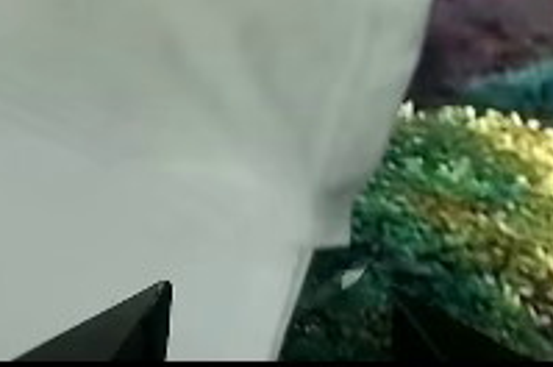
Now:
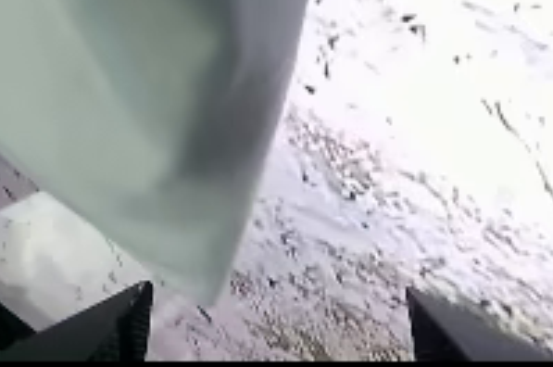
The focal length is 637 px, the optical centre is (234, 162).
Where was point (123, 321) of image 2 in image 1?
on the gripper
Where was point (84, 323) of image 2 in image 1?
on the gripper
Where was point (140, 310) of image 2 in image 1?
on the gripper
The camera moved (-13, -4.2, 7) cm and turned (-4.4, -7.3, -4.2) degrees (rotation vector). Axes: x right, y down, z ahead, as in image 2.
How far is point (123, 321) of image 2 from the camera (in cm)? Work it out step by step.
Same point in image 1: it moves with the camera, so can't triangulate
Depth: about 16.7 cm
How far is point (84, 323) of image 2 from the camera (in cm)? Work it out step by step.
Same point in image 1: it moves with the camera, so can't triangulate
Depth: about 15.6 cm
